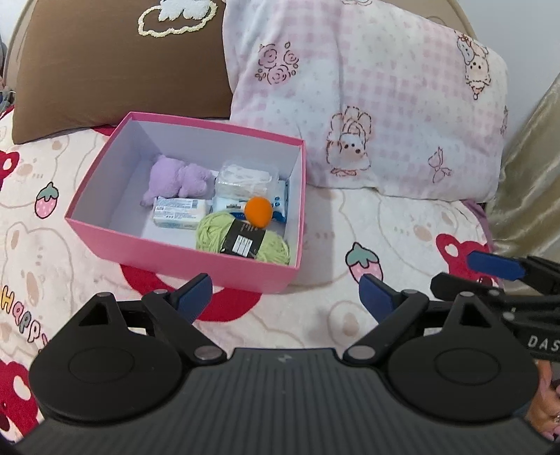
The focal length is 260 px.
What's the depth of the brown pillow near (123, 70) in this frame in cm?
Estimated at 32.9 cm.
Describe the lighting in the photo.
The scene is brightly and evenly lit.
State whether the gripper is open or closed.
Open
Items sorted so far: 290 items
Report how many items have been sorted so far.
So far, 290 items have been sorted.
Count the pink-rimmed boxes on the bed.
One box
